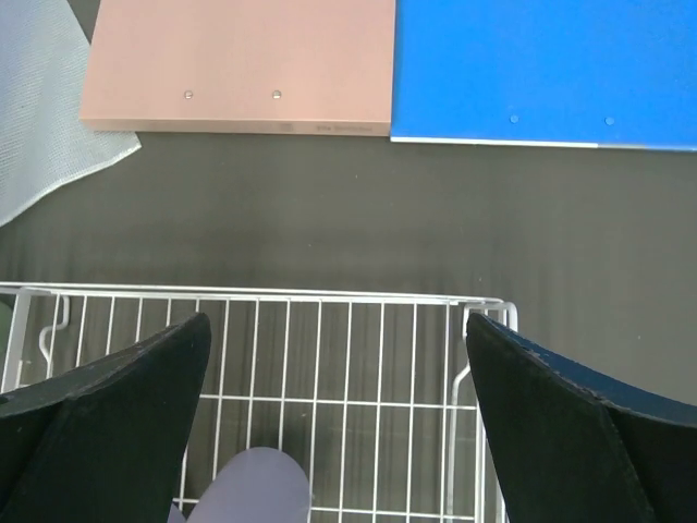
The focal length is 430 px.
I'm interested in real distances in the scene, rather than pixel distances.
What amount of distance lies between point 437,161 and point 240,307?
235mm

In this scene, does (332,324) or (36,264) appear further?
(36,264)

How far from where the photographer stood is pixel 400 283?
400mm

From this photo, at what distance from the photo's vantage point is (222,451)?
0.389m

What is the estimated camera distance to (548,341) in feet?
1.260

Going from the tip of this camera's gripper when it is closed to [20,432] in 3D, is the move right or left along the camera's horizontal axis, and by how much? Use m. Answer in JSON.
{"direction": "left", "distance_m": 0.044}

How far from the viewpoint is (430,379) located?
38.5 cm

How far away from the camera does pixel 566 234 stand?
1.298 ft

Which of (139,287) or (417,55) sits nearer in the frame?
(139,287)

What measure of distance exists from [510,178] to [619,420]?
37.2 centimetres

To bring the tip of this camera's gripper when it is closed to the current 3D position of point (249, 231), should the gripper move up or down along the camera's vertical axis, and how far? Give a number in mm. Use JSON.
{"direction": "up", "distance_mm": 53}

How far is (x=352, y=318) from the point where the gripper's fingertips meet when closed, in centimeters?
25.0

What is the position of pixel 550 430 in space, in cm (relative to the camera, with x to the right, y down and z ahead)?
(4.2, 3.5, 8.8)

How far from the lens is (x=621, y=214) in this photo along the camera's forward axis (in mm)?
395

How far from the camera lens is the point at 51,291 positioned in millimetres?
376

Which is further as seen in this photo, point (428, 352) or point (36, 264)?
point (36, 264)

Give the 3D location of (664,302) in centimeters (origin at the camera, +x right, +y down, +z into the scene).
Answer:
(28.7, 3.4, 38.2)

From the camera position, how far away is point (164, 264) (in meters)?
0.417

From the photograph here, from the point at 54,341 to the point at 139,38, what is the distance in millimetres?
313

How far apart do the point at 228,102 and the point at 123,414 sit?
14.69 inches

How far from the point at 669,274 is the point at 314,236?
1.078 ft

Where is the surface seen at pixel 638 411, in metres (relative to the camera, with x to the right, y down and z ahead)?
(0.048, 0.024, 0.069)

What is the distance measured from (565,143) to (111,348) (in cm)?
47.1

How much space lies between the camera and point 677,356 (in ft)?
1.230

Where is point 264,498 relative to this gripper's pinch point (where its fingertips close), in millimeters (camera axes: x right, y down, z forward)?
(-51, 133, 128)
